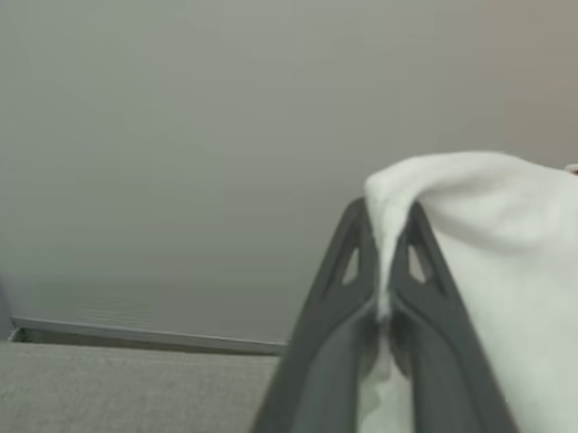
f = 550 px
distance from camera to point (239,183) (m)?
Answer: around 0.404 metres
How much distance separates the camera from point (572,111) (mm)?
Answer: around 328 millimetres
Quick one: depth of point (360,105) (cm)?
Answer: around 34.7 centimetres
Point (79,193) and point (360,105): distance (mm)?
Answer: around 227 millimetres
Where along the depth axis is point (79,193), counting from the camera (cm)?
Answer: around 43.3 centimetres
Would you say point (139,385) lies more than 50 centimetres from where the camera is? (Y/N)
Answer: N
